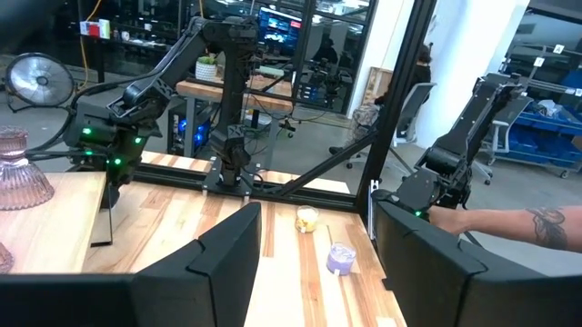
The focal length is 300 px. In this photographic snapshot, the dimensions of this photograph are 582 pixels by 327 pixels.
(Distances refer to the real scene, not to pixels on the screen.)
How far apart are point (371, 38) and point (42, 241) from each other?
3.871 m

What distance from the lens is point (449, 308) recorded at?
6.4 cm

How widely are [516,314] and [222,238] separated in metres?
0.061

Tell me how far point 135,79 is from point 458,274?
0.625m

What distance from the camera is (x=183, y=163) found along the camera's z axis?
913 millimetres

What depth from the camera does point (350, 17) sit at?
11.634ft

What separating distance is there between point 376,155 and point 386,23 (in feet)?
10.971

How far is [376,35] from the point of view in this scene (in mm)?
3582

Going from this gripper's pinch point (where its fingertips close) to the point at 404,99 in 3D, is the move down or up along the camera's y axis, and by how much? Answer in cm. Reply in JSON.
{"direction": "up", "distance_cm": 17.8}

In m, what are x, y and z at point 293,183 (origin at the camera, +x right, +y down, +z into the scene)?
(0.000, 0.050, 0.830)

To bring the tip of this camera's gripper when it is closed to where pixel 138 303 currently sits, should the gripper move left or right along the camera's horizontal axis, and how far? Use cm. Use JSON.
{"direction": "left", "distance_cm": 2.9}

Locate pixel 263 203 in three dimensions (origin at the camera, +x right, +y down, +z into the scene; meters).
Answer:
(-0.085, 0.104, 0.834)

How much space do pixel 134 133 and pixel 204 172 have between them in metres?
0.310

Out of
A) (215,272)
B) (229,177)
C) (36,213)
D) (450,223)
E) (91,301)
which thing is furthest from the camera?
(229,177)

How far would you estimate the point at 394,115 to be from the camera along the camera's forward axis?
71.9 centimetres

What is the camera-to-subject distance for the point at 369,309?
552 mm

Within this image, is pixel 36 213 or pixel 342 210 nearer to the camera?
pixel 36 213

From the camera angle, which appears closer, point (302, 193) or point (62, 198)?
point (62, 198)

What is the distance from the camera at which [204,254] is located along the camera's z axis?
0.216ft

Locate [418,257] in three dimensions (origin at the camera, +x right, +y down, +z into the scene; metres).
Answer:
(0.032, 0.024, 0.075)

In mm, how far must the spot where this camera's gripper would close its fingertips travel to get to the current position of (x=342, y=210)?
781

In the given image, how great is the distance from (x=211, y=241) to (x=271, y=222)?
2.262ft

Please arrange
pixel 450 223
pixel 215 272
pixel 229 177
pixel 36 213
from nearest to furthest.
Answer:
pixel 215 272
pixel 36 213
pixel 450 223
pixel 229 177

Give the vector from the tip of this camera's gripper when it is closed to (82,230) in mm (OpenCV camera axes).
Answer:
(-274, 61, 255)

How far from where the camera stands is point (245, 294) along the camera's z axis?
8.5 cm

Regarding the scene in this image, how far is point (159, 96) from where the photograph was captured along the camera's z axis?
0.561 metres
